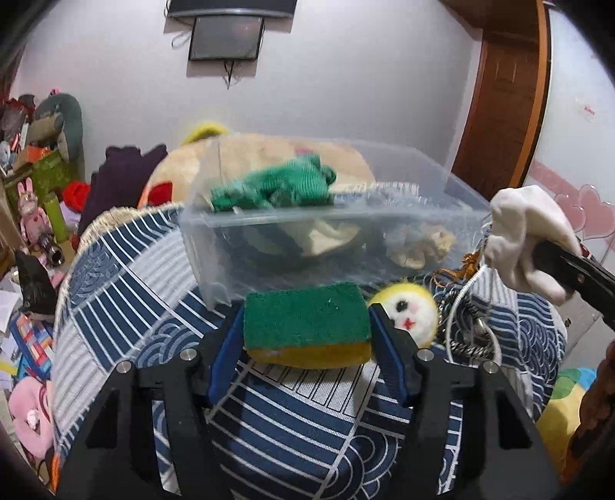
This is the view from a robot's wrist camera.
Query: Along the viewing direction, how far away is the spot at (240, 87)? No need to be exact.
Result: In this image, the depth of the spot at (240, 87) is roughly 112cm.
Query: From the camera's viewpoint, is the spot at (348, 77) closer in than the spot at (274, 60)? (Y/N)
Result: N
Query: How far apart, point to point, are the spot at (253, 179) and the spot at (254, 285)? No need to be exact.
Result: The estimated distance from the spot at (254, 285) to the spot at (253, 179) is 7cm.
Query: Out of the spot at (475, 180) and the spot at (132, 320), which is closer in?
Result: Weighing the spot at (475, 180) against the spot at (132, 320) for camera distance, the nearer is the spot at (132, 320).
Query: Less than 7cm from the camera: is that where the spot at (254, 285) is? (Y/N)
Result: N
